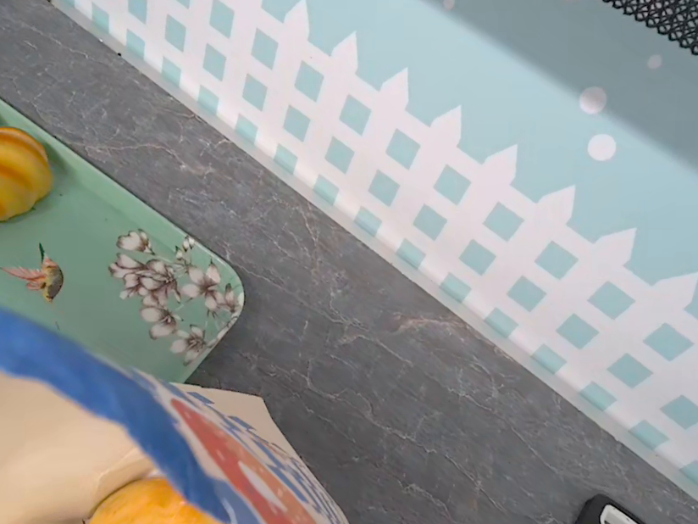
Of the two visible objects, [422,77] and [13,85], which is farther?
[13,85]

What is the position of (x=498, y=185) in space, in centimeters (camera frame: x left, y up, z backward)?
(-13.7, 6.5, -55.2)

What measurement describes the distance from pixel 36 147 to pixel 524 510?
0.52 metres

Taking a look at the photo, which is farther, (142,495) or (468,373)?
(468,373)

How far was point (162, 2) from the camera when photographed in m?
0.66

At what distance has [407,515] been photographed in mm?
448

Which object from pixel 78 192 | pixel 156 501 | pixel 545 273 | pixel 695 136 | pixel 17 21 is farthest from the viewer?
pixel 17 21

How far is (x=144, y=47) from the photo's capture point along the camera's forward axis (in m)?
0.71

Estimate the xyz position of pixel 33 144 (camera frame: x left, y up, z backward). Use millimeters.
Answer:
(286, 98, -504)

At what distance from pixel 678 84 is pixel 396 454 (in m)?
0.34

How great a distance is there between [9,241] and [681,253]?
569mm

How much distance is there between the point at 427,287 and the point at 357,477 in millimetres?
246

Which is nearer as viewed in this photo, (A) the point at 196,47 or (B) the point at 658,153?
(B) the point at 658,153

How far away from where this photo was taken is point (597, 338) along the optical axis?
574 mm

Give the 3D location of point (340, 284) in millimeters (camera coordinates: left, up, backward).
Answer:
(11, -23, -571)

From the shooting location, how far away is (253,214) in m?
0.59

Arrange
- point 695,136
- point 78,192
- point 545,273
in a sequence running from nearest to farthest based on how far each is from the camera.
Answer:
point 695,136
point 78,192
point 545,273

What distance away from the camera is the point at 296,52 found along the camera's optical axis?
23.60 inches

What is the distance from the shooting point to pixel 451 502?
469 mm

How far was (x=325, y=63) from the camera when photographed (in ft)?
1.92

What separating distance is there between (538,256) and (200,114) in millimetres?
428

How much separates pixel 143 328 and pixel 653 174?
431mm

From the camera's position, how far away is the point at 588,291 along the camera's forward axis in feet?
1.82
